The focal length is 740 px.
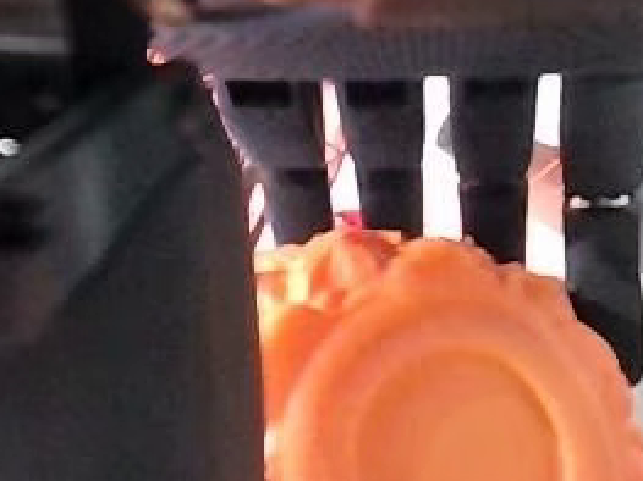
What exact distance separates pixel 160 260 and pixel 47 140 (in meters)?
0.012

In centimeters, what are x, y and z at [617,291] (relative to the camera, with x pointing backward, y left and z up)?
(-13.6, -5.7, -1.0)

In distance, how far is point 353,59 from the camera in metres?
0.082

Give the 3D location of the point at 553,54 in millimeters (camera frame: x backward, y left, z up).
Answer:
(-78, -25, 20)

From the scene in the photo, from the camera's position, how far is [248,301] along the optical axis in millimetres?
69

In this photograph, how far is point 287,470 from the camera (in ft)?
0.342

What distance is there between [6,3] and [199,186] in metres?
0.018

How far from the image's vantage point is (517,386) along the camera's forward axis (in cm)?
11.6

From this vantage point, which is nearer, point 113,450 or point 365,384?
point 113,450

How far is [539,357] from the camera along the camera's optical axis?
117 millimetres

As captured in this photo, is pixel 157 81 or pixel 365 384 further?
pixel 365 384

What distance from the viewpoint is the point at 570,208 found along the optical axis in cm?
13.5

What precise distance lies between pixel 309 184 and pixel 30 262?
0.091 meters

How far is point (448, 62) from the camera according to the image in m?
0.081

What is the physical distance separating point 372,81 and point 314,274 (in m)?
0.033

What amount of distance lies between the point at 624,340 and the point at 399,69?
0.083 m

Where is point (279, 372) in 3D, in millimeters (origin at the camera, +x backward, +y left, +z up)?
(-112, 6, -20)

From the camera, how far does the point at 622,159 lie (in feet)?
0.405

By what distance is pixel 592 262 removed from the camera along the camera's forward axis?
0.135 metres
